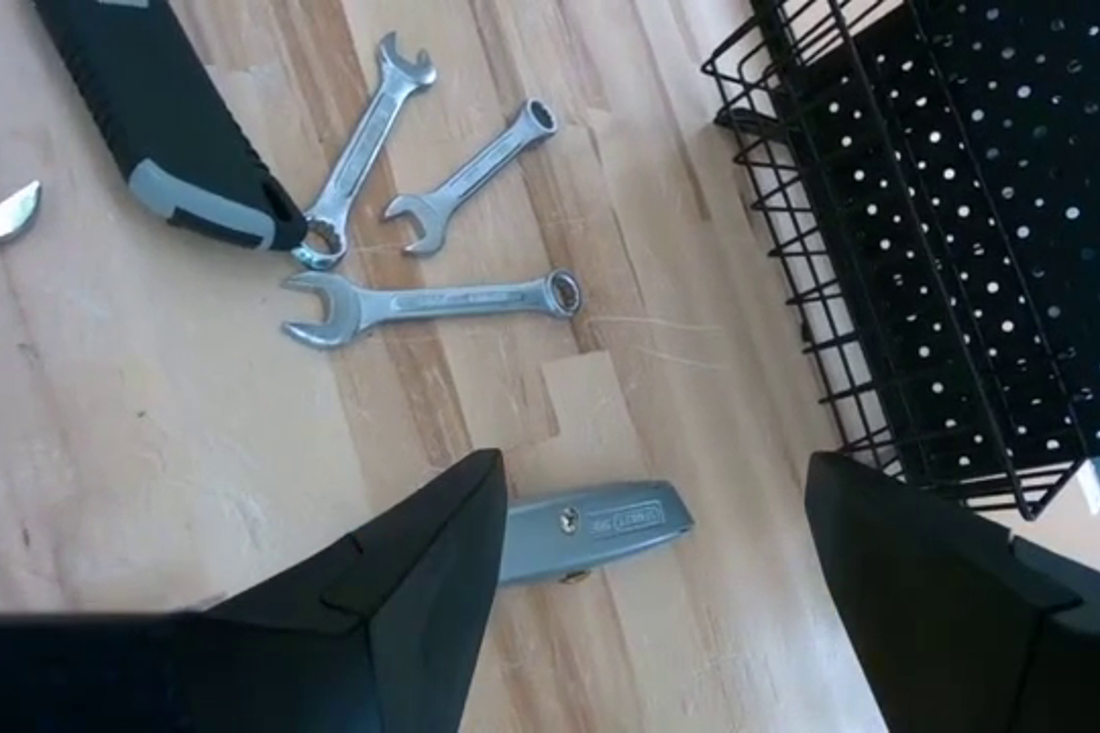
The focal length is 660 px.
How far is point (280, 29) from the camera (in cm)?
23.5
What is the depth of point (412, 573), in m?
0.066
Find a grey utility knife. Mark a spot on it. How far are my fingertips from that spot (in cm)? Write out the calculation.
Where the fingertips would meet: pixel (663, 483), depth ≈ 10.9 cm
Grey utility knife: pixel (591, 528), depth ≈ 24.4 cm
Forward = object depth − fingertip depth = 24.4 − 10.9 = 13.5 cm
Right of the fingertips ≈ -1.3 cm
Down from the fingertips ≈ 4.0 cm
Total distance = √(forward² + right² + down²) = √(13.5² + (-1.3)² + 4.0²) = 14.1 cm
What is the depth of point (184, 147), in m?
0.179
